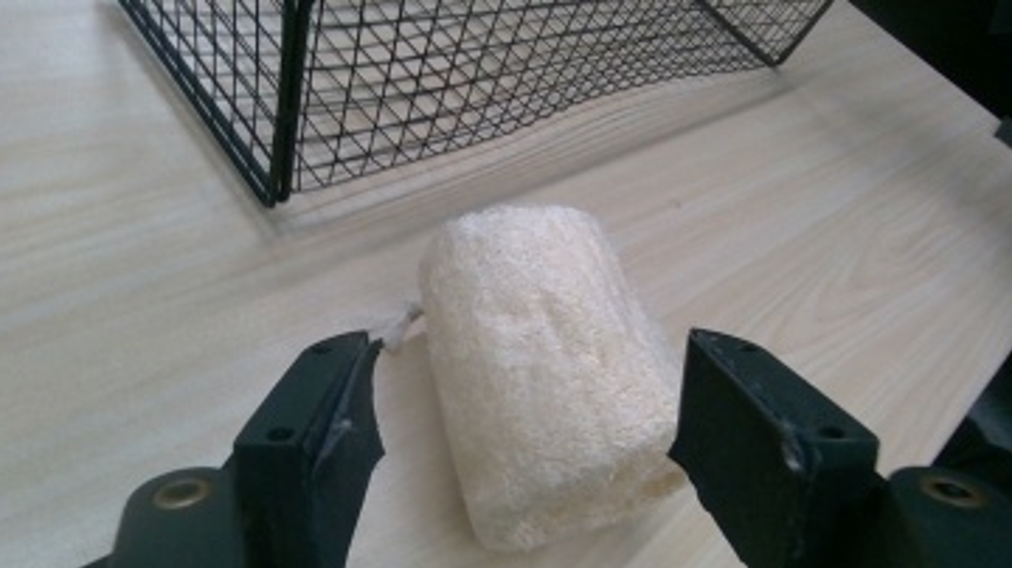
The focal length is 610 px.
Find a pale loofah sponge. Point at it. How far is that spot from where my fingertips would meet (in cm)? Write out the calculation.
Where the fingertips would meet: pixel (525, 372), depth ≈ 11.2 cm
Pale loofah sponge: pixel (555, 358), depth ≈ 13.9 cm
Forward = object depth − fingertip depth = 13.9 − 11.2 = 2.7 cm
Right of the fingertips ≈ 0.9 cm
Down from the fingertips ≈ -0.2 cm
Straight-line distance = √(forward² + right² + down²) = √(2.7² + 0.9² + (-0.2)²) = 2.9 cm
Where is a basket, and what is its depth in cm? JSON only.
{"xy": [338, 91], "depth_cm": 24.8}
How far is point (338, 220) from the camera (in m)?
0.212
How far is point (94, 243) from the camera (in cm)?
17.8
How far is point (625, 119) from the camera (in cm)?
30.9
